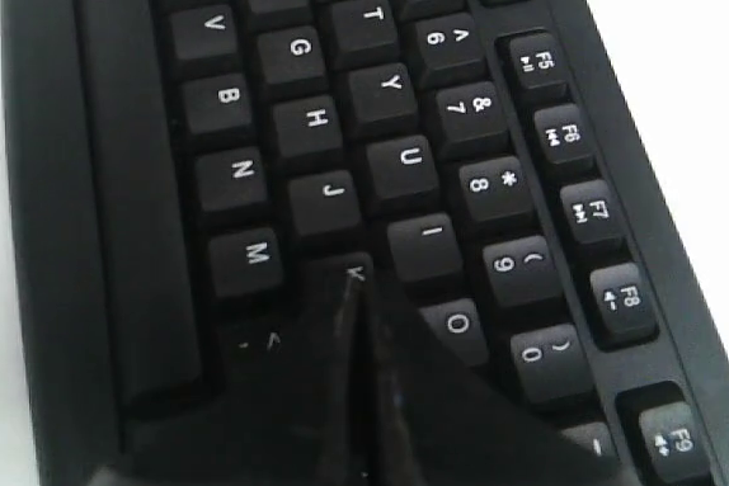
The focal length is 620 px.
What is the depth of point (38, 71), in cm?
14.7
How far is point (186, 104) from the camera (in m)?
0.142
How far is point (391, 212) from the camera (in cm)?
13.7
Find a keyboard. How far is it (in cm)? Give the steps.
Location: (291, 61)
Opposite edges: (13, 200), (662, 200)
Size in pixels = 662 - 13 = 649 px
True size: about 14.5 cm
Distance from the camera = focal length * true size / size in pixels = 620 * 14.5 / 649 = 13.9 cm
